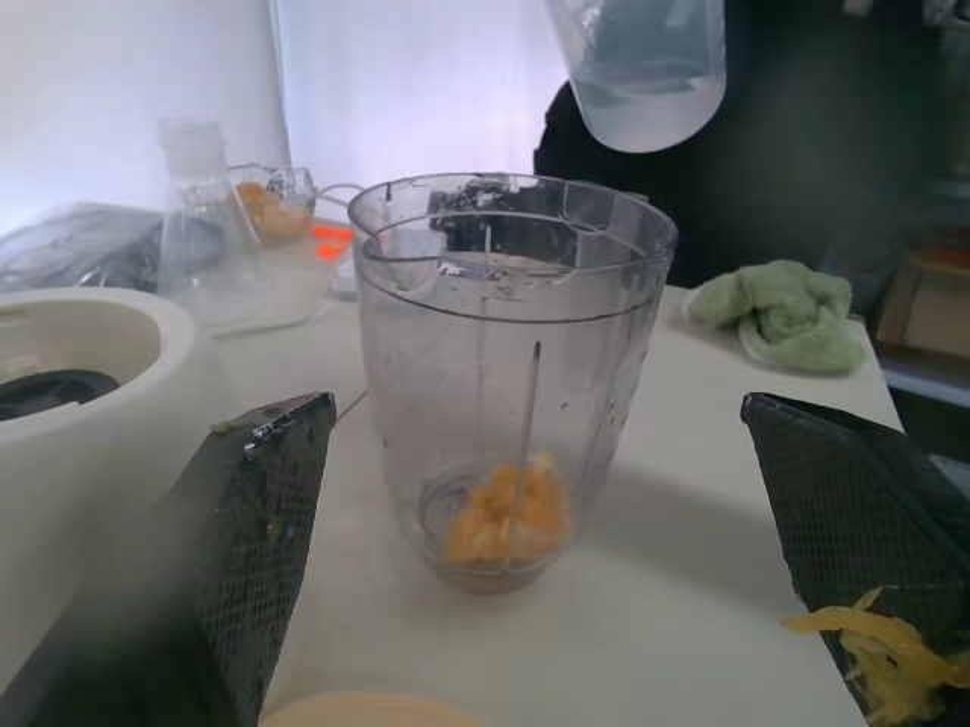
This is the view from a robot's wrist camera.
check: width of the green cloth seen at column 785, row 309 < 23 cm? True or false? true
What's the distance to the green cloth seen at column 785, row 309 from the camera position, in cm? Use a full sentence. In camera coordinates, the green cloth seen at column 785, row 309 has a depth of 51.7 cm.
